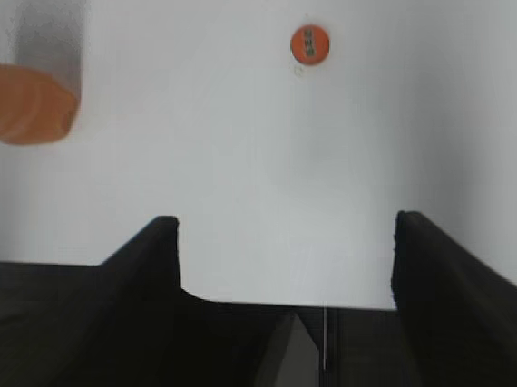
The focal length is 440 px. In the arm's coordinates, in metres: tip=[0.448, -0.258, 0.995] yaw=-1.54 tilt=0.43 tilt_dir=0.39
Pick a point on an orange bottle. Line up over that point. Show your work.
Orange bottle: at (37, 107)
Going straight down, the gripper lands at: (327, 182)
Gap right in the image: about -0.194 m
Gap up in the image: about 0.053 m
Image right, in the arm's axes = (cos(yaw), sin(yaw)) = (cos(-1.54), sin(-1.54)) = (0.031, -1.000)
Image up, in the arm's axes = (-sin(yaw), cos(yaw)) = (1.000, 0.031)
Move = gap right * image right + gap up * image up = -0.194 * (0.031, -1.000) + 0.053 * (1.000, 0.031) = (0.047, 0.196) m
Target = tip + move = (0.448, -0.258) + (0.047, 0.196) = (0.495, -0.062) m
Length of the move = sqrt(0.047^2 + 0.196^2) = 0.202 m
Lined up already (within 0.02 m)? 0.202 >= 0.02, so no
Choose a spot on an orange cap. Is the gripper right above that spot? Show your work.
Orange cap: at (311, 43)
Going straight down, the gripper lands at: (327, 182)
Gap right in the image: about -0.011 m
Gap up in the image: about 0.096 m
Image right, in the arm's axes = (cos(yaw), sin(yaw)) = (cos(-1.54), sin(-1.54)) = (0.031, -1.000)
Image up, in the arm's axes = (-sin(yaw), cos(yaw)) = (1.000, 0.031)
Move = gap right * image right + gap up * image up = -0.011 * (0.031, -1.000) + 0.096 * (1.000, 0.031) = (0.096, 0.014) m
Target = tip + move = (0.448, -0.258) + (0.096, 0.014) = (0.544, -0.244) m
Length of the move = sqrt(0.096^2 + 0.014^2) = 0.097 m
Lined up (within 0.02 m)? 0.097 >= 0.02, so no
